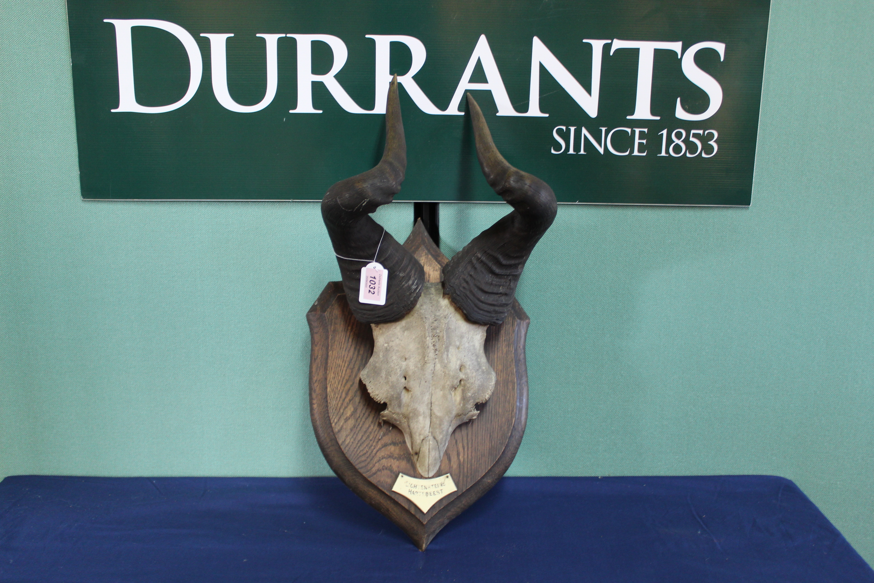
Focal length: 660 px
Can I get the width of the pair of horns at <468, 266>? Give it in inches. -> The real width of the pair of horns at <468, 266> is roughly 10.1 inches.
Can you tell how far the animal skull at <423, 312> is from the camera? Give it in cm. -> Measured from the camera, the animal skull at <423, 312> is 80.4 centimetres away.
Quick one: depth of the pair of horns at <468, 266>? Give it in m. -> In camera coordinates, the pair of horns at <468, 266> has a depth of 0.791 metres.
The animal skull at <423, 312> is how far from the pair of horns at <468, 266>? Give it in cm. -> The distance of the pair of horns at <468, 266> from the animal skull at <423, 312> is about 7.9 centimetres.
